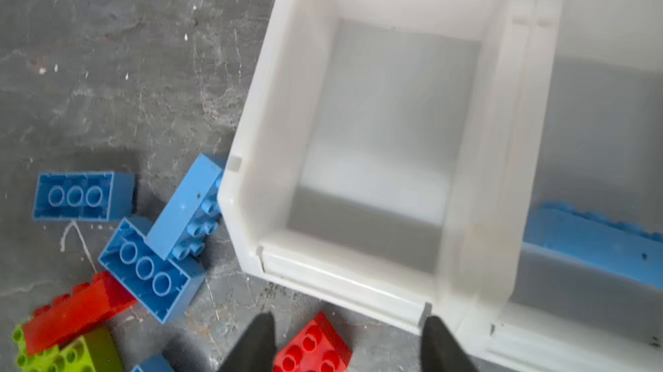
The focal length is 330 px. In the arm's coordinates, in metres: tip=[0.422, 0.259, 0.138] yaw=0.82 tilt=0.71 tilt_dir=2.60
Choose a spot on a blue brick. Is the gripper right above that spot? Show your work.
Blue brick: pixel (608, 249)
Going straight down, the gripper lands at: (373, 281)
Gap right in the image ≈ 0.114 m
Gap up in the image ≈ 0.015 m
Image right, in the arm's axes = (cos(yaw), sin(yaw)) = (cos(0.82), sin(0.82)) = (0.682, 0.731)
Image up, in the arm's axes = (-sin(yaw), cos(yaw)) = (-0.731, 0.682)
Move = gap right × image right + gap up × image up = 0.114 × (0.682, 0.731) + 0.015 × (-0.731, 0.682) = (0.067, 0.094) m
Target = tip + move = (0.422, 0.259) + (0.067, 0.094) = (0.489, 0.353) m
Distance to move = √(0.067² + 0.094²) = 0.115 m
Lined up (within 0.02 m)? 0.115 ≥ 0.02, so no
